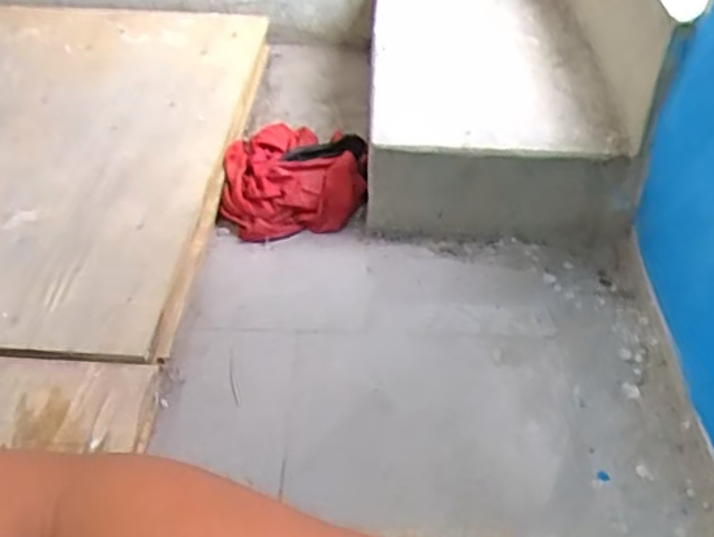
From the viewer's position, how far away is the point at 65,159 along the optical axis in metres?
1.270

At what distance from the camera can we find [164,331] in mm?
1018

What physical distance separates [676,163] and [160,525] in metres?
0.995

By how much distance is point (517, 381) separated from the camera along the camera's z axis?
1034 millimetres

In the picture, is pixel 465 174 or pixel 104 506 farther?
pixel 465 174

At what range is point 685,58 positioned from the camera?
41.07 inches

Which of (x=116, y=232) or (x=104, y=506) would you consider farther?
(x=116, y=232)

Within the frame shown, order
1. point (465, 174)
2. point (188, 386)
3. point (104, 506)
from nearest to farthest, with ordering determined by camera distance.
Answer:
1. point (104, 506)
2. point (188, 386)
3. point (465, 174)

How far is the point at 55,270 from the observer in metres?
1.058

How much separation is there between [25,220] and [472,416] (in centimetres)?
73.1

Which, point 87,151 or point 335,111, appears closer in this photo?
point 87,151

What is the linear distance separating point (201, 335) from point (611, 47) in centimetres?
82.8

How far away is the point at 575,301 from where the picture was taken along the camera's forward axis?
1.175m

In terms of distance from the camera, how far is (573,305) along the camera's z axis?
1.172 m

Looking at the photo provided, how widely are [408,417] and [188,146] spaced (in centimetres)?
58.4

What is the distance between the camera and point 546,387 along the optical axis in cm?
103.7

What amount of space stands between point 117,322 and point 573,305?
0.682 m

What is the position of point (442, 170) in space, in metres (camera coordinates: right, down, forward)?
(0.136, -0.156, 1.190)

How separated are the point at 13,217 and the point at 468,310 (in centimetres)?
72.7

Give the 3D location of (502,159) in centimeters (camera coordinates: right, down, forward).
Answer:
(22.8, -17.1, 117.6)

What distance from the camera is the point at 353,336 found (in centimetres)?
112.6

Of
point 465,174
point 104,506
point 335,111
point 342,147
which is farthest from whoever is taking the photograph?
point 335,111

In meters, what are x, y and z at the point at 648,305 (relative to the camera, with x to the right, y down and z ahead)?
(0.447, 0.057, 1.150)
